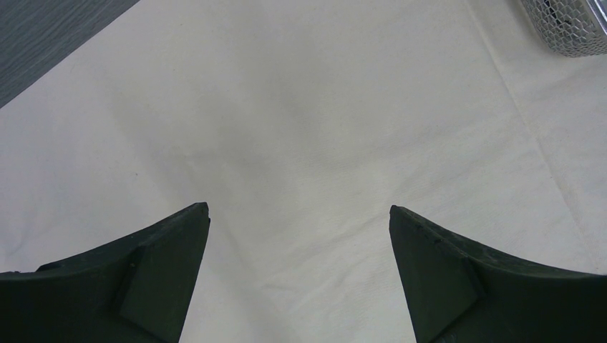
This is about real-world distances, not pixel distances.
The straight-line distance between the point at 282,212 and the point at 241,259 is 6.9 cm.
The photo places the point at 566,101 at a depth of 26.5 cm.
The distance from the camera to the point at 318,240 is 31.2 cm.
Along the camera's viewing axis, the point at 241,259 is 32.5 cm out.
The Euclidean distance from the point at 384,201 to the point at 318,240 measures 7.7 cm.
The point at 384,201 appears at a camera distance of 29.8 cm.
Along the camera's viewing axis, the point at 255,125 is 30.0 cm out.
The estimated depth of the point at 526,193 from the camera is 28.1 cm.
